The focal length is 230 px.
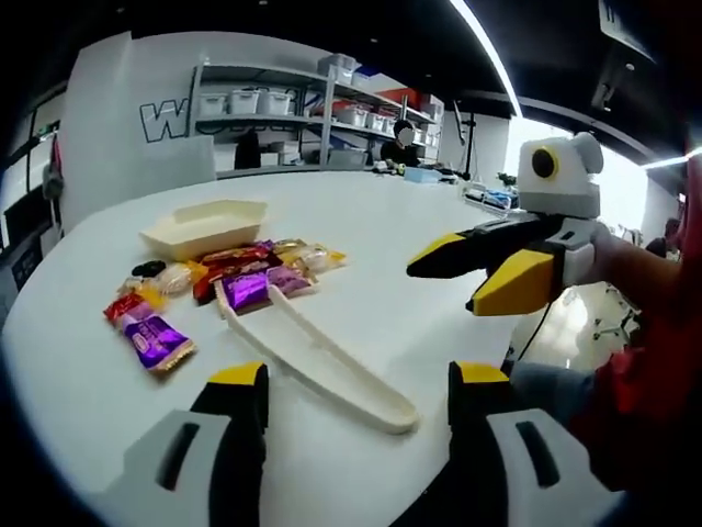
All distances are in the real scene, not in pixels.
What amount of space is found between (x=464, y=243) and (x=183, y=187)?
1.109 meters

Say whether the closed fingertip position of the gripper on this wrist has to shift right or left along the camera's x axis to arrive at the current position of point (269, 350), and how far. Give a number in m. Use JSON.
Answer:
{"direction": "left", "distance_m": 0.054}

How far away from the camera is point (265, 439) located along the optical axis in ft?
0.282

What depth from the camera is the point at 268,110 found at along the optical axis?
174.0 centimetres

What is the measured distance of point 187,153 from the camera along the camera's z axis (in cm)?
81.2

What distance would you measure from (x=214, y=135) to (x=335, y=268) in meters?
2.656

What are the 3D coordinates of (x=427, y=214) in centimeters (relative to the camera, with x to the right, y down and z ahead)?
(17.2, -11.9, 53.3)

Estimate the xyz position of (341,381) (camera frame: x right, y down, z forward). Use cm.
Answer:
(-0.9, 7.1, 12.8)

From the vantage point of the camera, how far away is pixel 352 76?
2203 millimetres

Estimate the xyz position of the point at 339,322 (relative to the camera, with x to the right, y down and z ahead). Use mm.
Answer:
(-13, 45, 177)

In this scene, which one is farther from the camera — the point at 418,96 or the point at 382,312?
the point at 418,96

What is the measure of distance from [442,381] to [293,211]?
415 millimetres

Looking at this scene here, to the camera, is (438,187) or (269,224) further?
(438,187)

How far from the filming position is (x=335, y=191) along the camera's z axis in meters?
0.710

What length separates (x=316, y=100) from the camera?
2550mm

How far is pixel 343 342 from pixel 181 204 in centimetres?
62.2

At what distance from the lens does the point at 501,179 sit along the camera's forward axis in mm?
3027

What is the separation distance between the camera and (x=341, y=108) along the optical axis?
268.4 centimetres

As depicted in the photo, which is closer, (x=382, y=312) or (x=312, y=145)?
(x=382, y=312)

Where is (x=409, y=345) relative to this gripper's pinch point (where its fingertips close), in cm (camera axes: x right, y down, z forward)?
(4.2, 0.9, 3.5)

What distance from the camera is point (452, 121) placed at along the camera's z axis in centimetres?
444.0

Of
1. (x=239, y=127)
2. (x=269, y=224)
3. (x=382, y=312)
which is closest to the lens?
(x=382, y=312)

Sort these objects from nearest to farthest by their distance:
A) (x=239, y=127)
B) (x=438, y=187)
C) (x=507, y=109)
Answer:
(x=438, y=187) → (x=239, y=127) → (x=507, y=109)

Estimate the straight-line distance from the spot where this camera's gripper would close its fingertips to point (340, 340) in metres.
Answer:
0.036

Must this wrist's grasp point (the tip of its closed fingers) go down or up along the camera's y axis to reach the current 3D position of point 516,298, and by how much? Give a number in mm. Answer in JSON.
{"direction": "up", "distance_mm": 36}

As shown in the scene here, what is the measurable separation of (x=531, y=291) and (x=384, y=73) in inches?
179.13

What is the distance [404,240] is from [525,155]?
0.753ft
